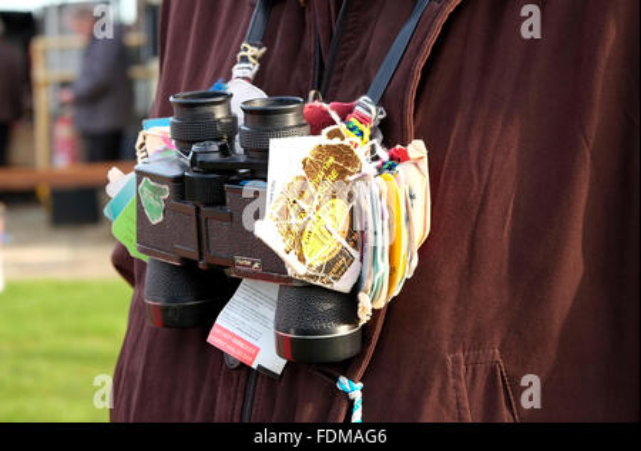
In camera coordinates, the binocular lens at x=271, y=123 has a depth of 0.976 m.
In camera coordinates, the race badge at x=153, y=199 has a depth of 1.070 m.
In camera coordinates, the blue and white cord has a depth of 1.030 m.
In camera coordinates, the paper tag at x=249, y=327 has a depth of 1.068 m.
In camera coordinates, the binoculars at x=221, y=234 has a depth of 1.023 m.
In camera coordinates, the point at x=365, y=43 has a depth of 1.074 m.
